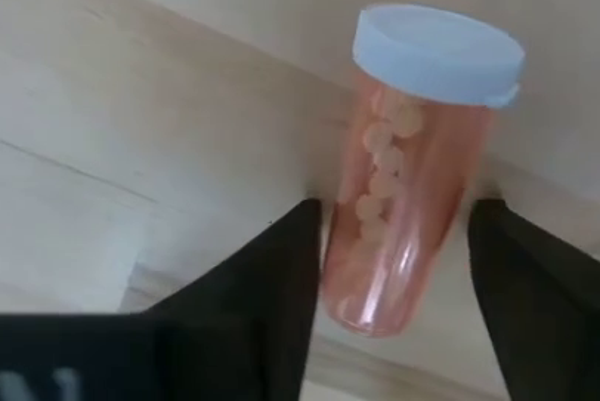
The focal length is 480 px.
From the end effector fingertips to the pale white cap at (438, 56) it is 1.8 inches.
